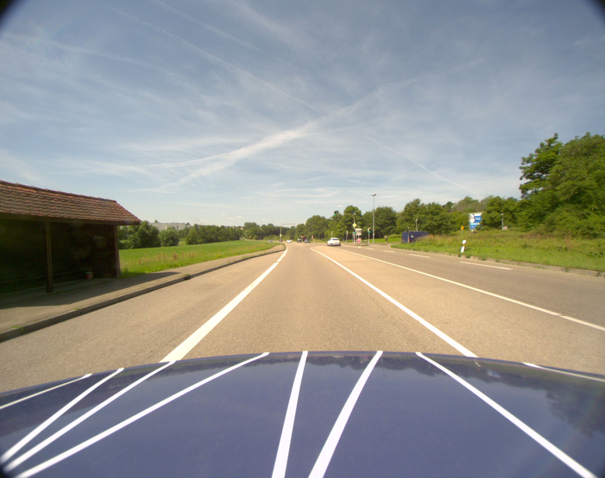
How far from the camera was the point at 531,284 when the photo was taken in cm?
692

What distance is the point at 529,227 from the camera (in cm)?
2541

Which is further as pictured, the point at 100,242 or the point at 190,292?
the point at 100,242

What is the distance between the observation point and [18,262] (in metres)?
7.24

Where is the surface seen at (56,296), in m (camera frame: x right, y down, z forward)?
(-7.34, 1.73, 6.70)

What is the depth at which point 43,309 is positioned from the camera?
5509mm

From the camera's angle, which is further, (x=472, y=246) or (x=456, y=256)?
(x=472, y=246)

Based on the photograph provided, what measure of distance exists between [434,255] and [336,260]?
8059mm

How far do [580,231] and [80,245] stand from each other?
1165 inches

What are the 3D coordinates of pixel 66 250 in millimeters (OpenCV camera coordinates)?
(-9189, 463, 8756)

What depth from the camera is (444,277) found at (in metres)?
8.49

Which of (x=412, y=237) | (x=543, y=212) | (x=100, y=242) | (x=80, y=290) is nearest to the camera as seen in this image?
(x=80, y=290)

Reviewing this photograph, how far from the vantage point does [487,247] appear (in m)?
16.6

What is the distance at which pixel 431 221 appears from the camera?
199 ft

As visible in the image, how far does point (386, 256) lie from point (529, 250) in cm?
824

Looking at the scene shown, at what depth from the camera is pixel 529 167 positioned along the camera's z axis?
29772 millimetres

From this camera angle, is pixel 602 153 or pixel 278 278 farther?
pixel 602 153

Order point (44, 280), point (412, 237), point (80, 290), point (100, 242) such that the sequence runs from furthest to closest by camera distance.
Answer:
point (412, 237) → point (100, 242) → point (80, 290) → point (44, 280)

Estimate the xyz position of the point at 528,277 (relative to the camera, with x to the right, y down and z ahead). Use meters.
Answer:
(8.33, 1.40, 7.96)

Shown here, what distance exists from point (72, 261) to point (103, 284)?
5.20 ft

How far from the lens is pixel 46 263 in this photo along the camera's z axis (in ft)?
21.8

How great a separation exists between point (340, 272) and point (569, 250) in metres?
11.8

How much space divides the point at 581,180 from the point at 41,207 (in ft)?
110
